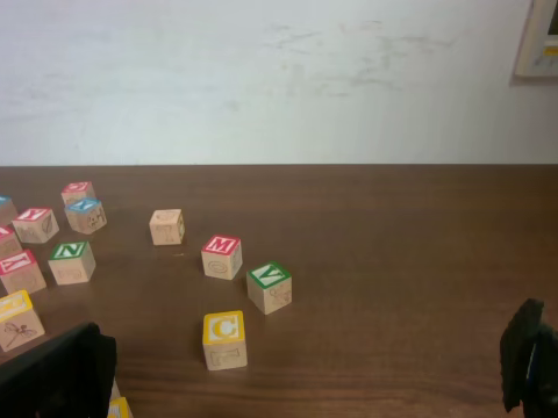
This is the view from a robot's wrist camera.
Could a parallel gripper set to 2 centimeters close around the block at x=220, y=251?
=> No
